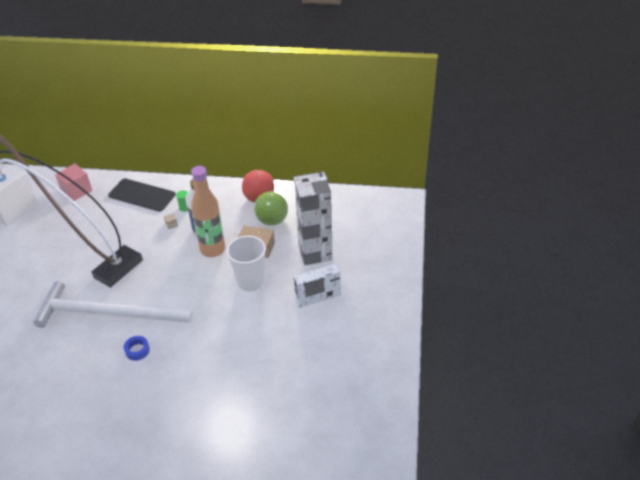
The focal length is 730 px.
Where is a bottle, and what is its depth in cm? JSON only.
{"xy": [206, 216], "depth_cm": 158.3}
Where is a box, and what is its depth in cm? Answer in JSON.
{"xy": [317, 285], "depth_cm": 152.9}
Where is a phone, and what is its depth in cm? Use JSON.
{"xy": [142, 194], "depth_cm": 182.4}
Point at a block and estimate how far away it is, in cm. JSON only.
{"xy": [76, 177], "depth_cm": 180.0}
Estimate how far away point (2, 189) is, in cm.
170.7
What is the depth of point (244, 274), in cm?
154.6
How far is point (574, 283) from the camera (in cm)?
252.7
